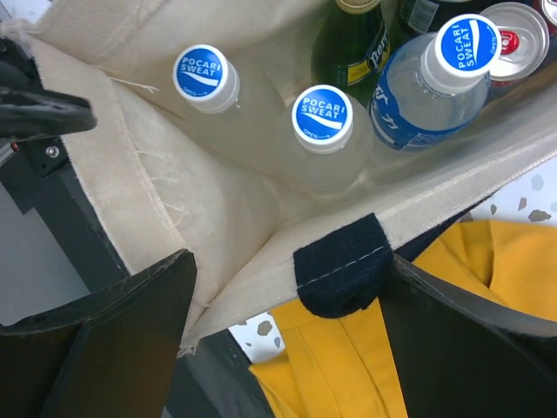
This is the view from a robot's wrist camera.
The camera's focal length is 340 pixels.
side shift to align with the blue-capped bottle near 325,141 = Right 0.021 m
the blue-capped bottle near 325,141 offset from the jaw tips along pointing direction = 0.049 m
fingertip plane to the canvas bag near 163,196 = 0.027 m
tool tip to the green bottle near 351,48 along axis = 0.154 m
